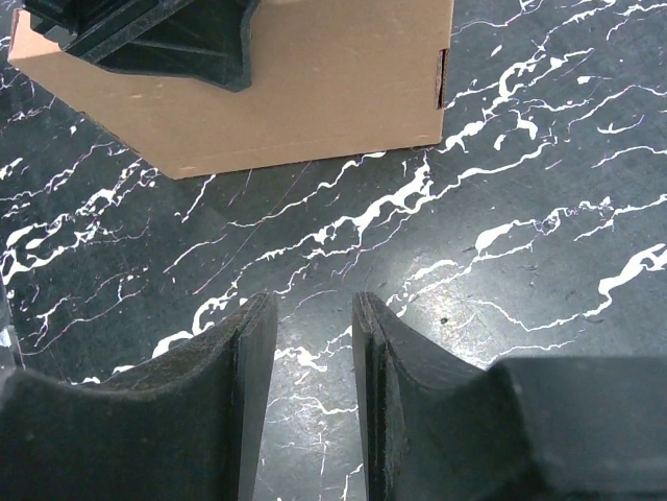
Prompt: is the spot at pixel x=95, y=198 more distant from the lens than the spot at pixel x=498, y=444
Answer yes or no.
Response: Yes.

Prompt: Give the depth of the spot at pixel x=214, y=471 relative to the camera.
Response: 2.9 inches.

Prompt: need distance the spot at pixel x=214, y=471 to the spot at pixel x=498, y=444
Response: 2.2 inches.

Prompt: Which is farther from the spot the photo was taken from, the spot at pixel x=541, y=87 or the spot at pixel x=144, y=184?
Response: The spot at pixel x=144, y=184.

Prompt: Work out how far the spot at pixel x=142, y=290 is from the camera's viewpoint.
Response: 11.7 inches.

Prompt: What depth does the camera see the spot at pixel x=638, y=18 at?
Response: 10.5 inches.

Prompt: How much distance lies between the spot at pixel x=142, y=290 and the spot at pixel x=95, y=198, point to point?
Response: 3.5 inches.

